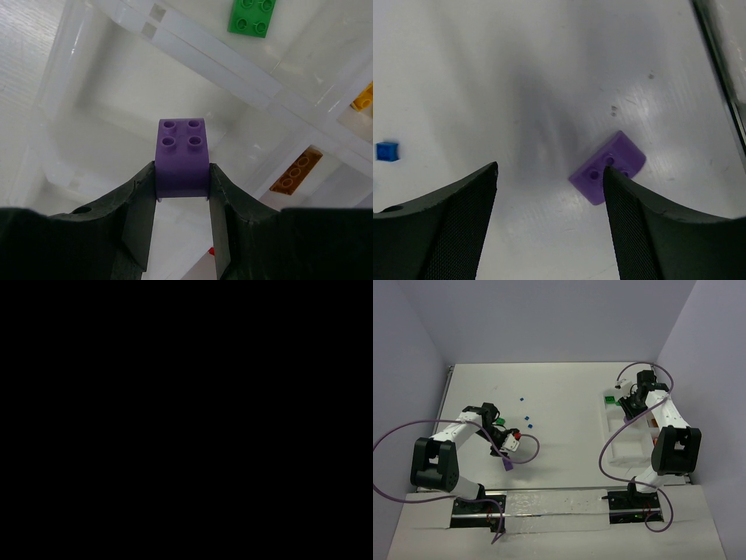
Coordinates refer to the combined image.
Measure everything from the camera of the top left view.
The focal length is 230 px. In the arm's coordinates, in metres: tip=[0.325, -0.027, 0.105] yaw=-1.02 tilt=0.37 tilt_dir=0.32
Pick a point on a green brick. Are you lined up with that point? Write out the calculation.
Green brick: at (255, 16)
Spot straight below the gripper: (182, 167)
Error right in the image ≈ 0.064 m
Error up in the image ≈ 0.085 m
Image right, in the arm's axes = (cos(yaw), sin(yaw)) = (cos(-1.02), sin(-1.02)) = (0.523, -0.852)
Image up, in the arm's axes = (-sin(yaw), cos(yaw)) = (0.852, 0.523)
Move = error right * image right + error up * image up = 0.064 * (0.523, -0.852) + 0.085 * (0.852, 0.523) = (0.106, -0.010) m
Goal = tip + move = (0.325, -0.027) + (0.106, -0.010) = (0.431, -0.037) m
Length of the move = sqrt(0.106^2 + (-0.010)^2) = 0.106 m
Lined up (within 0.02 m)? 0.106 >= 0.02, so no
